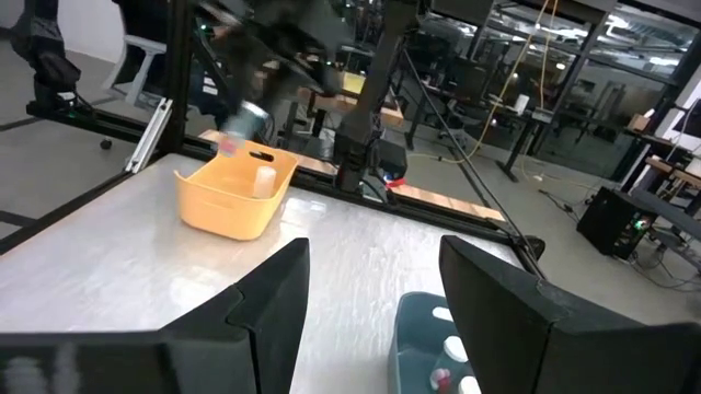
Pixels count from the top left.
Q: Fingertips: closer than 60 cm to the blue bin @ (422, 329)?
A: yes
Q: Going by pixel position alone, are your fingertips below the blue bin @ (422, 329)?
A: no
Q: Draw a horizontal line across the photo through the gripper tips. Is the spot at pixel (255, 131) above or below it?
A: above
